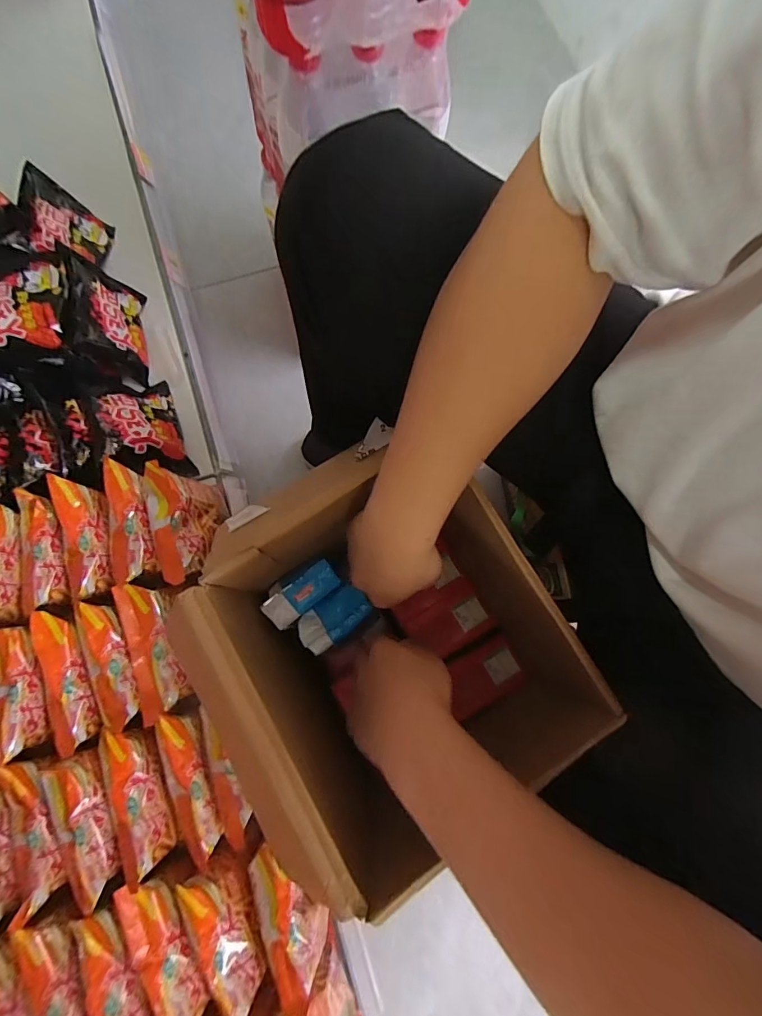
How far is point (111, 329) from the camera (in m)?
0.581
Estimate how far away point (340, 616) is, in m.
0.489
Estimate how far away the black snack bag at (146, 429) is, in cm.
58.8
